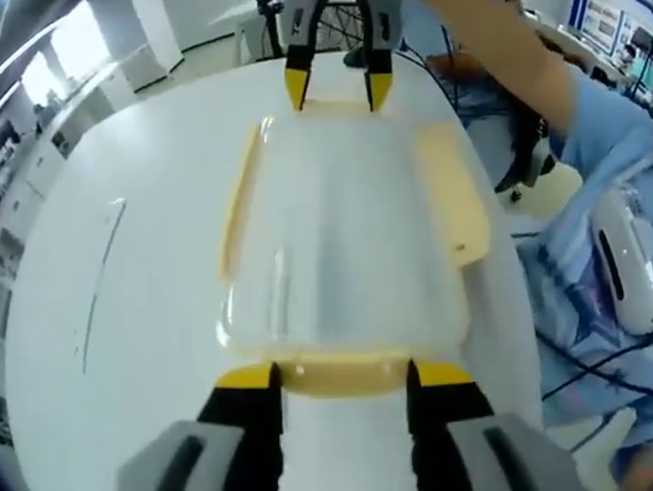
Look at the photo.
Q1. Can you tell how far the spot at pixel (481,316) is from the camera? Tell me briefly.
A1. 21.2 cm from the camera.

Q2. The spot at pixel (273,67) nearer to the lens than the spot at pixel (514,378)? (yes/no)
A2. No

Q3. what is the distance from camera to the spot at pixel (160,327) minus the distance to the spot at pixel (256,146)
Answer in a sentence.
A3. It's 7.8 cm deeper.

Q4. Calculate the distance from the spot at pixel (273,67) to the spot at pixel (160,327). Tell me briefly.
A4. Straight line: 57.4 cm.

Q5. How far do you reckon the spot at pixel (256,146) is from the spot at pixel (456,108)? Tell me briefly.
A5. Just about 70.1 cm.

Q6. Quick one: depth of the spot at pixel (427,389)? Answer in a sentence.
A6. It's about 7.7 cm away.

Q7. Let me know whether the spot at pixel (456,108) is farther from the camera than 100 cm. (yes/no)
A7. No

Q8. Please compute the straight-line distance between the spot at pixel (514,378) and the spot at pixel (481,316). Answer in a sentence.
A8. They're about 7.5 cm apart.

